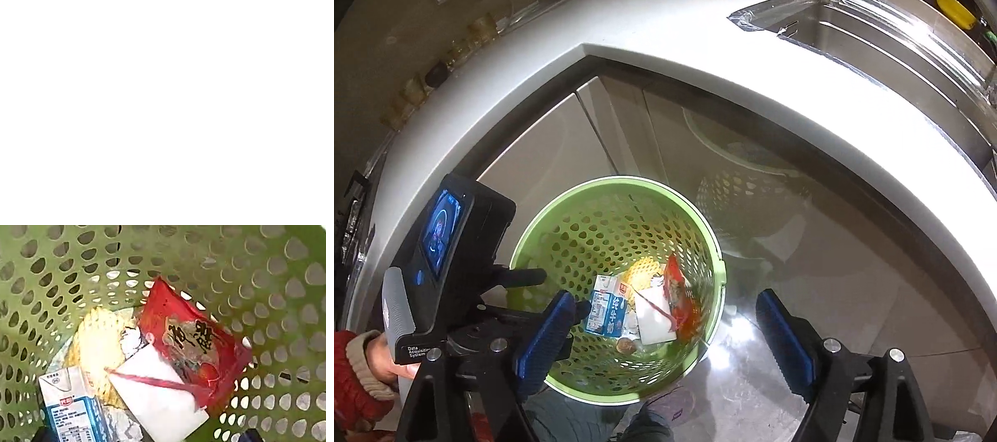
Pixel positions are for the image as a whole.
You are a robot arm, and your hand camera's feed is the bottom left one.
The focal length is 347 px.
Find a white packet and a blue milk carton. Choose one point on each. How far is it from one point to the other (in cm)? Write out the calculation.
White packet: at (158, 403), depth ≈ 34.3 cm
Blue milk carton: at (77, 431), depth ≈ 29.6 cm
Difference in the image plane ≈ 7.6 cm
Depth difference = 34.3 - 29.6 = 4.7 cm
Straight-line distance = √(difference in the image plane² + depth difference²) = √(7.6² + 4.7²) = 8.9 cm
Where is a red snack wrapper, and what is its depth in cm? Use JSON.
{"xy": [192, 338], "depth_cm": 32.3}
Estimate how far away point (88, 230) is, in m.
0.215
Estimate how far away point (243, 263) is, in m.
0.238
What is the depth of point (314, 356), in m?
0.230
